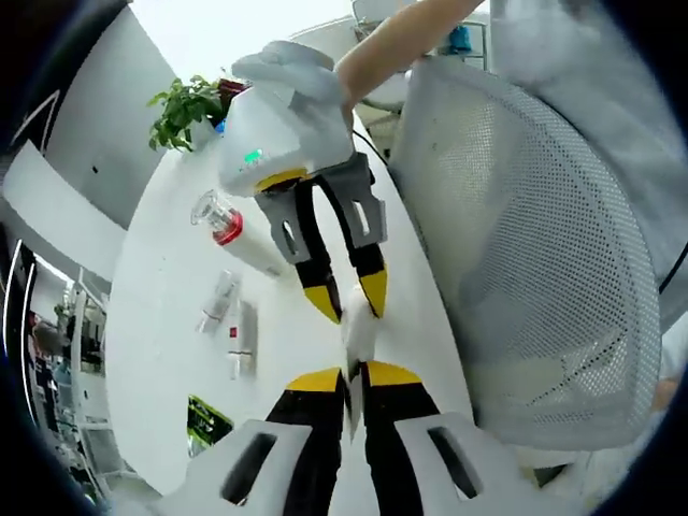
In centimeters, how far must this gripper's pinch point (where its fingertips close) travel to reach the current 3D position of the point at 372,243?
7.5

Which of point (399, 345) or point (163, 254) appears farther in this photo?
point (163, 254)

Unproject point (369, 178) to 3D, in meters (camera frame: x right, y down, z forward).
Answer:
(0.013, -0.054, 0.147)

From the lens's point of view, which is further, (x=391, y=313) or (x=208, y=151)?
(x=208, y=151)

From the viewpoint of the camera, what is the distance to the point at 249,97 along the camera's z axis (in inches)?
3.10

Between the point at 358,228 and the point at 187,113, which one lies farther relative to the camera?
the point at 187,113

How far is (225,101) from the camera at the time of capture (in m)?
0.673

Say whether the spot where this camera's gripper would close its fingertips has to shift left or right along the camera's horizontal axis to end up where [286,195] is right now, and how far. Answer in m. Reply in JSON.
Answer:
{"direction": "left", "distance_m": 0.042}

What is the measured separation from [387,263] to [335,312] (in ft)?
0.418

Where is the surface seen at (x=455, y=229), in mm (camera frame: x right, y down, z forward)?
(124, -34, 246)

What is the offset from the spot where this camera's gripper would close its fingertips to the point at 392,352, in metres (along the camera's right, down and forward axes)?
(0.053, 0.058, 0.123)

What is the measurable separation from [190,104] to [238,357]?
0.889 metres

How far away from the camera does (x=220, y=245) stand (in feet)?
0.743

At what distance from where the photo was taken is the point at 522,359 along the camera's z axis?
0.482ft

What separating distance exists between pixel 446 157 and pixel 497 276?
14.7 cm

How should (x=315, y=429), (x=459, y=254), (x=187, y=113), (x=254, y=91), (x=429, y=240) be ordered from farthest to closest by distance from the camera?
(x=187, y=113)
(x=429, y=240)
(x=459, y=254)
(x=254, y=91)
(x=315, y=429)

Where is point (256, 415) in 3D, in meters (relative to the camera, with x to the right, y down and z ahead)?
(-0.133, 0.224, 0.251)

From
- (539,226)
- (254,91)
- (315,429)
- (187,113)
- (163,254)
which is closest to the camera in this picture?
(315,429)

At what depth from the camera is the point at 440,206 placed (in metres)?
0.264

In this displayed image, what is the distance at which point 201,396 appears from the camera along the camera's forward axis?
283 millimetres

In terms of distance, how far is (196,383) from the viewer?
296 mm

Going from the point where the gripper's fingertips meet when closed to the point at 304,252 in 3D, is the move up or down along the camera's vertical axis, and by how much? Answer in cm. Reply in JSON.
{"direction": "up", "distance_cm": 5.6}

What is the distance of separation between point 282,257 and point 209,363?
23.3cm

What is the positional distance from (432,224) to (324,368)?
23.0 centimetres

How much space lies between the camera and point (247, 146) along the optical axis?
84mm

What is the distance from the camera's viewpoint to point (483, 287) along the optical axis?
0.212 m

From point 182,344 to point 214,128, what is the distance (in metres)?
0.877
